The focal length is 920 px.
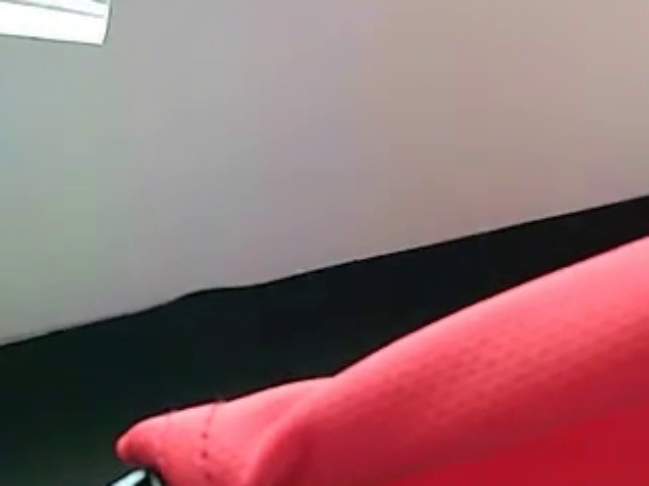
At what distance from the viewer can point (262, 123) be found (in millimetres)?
515

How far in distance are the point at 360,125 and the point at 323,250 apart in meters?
0.086

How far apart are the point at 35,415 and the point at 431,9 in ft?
1.073

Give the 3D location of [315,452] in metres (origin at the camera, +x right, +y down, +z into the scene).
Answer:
(-0.001, 0.026, 0.115)

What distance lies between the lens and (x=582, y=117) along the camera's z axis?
52.2 centimetres

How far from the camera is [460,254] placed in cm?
56.2

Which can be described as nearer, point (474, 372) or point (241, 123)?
point (474, 372)

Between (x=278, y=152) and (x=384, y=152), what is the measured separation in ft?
0.197

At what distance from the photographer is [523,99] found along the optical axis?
20.21 inches

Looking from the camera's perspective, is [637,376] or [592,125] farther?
[592,125]

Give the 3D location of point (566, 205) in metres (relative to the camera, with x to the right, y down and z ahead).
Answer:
(0.144, -0.022, 0.555)

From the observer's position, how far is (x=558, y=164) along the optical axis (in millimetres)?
539

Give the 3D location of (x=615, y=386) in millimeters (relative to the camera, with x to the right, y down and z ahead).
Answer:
(35, 17, 111)

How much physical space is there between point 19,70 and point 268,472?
0.426m

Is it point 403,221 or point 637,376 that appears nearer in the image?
point 637,376

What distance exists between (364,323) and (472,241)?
8.7cm

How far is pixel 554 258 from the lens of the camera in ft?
1.759

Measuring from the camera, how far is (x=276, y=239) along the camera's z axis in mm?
560

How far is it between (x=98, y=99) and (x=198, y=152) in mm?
60

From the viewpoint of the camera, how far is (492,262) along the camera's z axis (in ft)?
1.797

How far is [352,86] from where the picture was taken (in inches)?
19.88
